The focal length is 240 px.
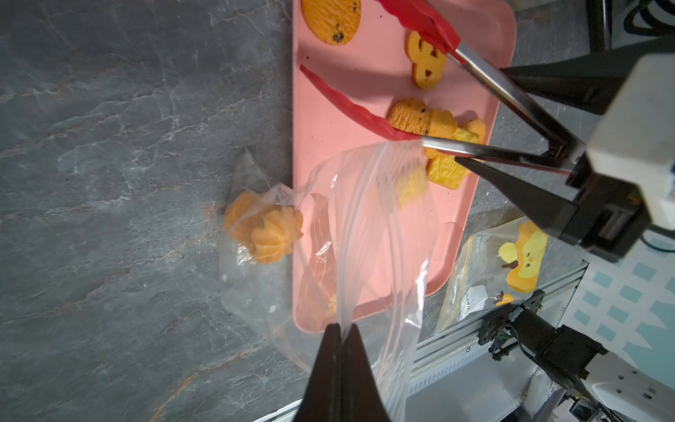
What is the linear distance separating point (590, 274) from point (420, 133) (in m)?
0.753

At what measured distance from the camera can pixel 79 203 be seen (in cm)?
14.4

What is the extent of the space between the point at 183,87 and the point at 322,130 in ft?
0.311

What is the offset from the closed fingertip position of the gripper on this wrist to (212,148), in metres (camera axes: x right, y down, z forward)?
(-0.089, -0.087, 0.069)

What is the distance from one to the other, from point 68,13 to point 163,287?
16.3 cm

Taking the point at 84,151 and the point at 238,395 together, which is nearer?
the point at 84,151

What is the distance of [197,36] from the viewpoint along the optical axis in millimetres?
140

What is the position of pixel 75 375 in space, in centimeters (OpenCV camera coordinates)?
(-19.9, 12.1, 17.8)

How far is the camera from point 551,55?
0.279m

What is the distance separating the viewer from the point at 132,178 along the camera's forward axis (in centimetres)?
15.1

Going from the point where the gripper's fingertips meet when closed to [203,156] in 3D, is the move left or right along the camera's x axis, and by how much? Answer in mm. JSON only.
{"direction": "left", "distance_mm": 95}

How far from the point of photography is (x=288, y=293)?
0.769ft

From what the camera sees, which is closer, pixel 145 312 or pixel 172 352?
pixel 145 312

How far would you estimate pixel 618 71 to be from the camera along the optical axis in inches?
4.93

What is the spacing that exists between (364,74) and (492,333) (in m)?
0.521

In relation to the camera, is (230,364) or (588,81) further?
(230,364)

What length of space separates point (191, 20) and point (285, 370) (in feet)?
1.025

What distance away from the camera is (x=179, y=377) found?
0.216 m

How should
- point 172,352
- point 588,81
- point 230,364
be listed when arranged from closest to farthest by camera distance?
point 588,81, point 172,352, point 230,364

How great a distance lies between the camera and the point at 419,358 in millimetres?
405

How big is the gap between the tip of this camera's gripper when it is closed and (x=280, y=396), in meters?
0.262

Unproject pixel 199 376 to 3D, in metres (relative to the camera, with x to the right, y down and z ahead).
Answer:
(-0.135, 0.154, 0.225)

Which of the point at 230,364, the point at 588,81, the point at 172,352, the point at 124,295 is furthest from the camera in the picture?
the point at 230,364

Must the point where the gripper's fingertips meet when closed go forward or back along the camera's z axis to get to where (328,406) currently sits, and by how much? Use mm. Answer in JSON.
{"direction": "back", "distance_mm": 35}

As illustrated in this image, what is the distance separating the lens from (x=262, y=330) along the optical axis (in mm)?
237

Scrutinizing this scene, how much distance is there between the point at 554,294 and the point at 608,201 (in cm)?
63.1

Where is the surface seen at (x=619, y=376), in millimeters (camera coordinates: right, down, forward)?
(414, 239, 348)
